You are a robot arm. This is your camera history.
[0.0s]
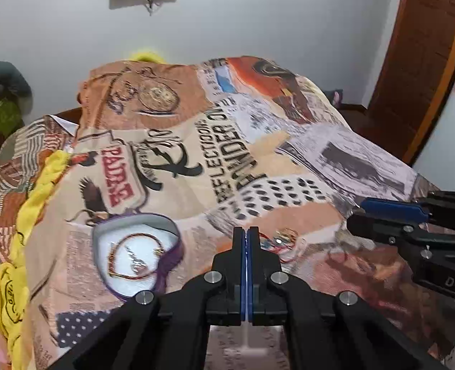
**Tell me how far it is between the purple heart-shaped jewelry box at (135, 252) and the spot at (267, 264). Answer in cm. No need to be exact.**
17 centimetres or so.

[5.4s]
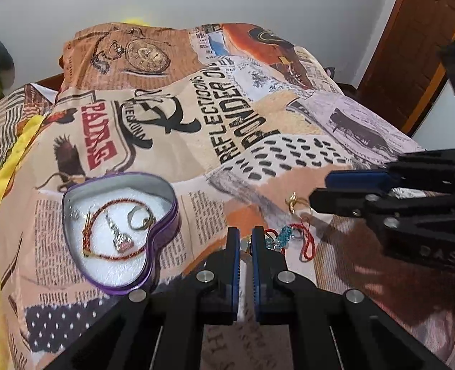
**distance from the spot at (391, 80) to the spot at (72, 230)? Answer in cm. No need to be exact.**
Roughly 225 centimetres in a straight line.

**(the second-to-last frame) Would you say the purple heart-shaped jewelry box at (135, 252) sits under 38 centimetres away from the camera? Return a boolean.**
True

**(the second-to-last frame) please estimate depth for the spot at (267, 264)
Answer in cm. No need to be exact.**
The spot at (267, 264) sits about 9 centimetres away.

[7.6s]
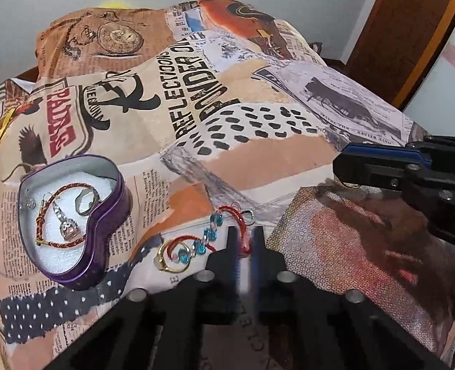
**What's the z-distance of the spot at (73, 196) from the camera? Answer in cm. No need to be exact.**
Its depth is about 14 centimetres.

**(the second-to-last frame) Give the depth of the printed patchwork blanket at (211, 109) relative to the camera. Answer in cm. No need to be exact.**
It's about 29 centimetres away.

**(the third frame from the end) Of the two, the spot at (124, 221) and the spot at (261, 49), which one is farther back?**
My answer is the spot at (261, 49).

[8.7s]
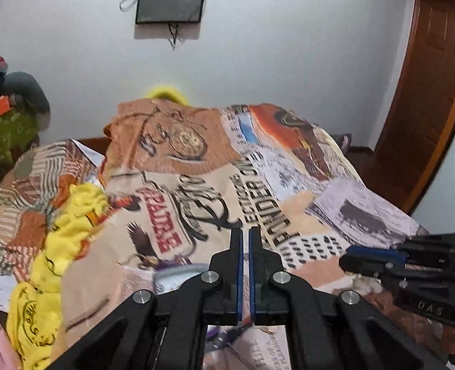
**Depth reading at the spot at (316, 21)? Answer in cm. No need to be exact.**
Looks like 118 centimetres.

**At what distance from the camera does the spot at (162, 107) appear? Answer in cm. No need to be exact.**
Maybe 70 centimetres.

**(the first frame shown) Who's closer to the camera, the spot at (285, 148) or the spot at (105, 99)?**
The spot at (285, 148), I think.

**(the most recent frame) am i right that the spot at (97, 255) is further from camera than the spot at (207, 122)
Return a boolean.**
False

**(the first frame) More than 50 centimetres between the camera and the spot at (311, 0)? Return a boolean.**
True

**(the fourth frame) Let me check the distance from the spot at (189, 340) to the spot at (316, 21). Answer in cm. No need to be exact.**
approx 179 centimetres

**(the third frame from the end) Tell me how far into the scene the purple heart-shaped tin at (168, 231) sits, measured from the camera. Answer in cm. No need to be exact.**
17 centimetres, roughly.

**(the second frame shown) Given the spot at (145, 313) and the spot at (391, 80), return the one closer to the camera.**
The spot at (145, 313), I think.

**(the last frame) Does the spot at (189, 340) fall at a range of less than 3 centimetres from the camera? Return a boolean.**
False

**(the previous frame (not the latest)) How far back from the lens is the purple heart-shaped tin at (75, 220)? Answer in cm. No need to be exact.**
Roughly 13 centimetres from the viewpoint.

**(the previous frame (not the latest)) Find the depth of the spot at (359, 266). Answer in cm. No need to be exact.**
The depth is 11 centimetres.

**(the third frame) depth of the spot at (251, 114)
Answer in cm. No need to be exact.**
19 centimetres from the camera.

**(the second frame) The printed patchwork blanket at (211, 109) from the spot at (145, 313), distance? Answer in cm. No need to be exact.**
approx 27 centimetres

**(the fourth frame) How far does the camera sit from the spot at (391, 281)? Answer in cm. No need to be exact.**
12 centimetres or so.

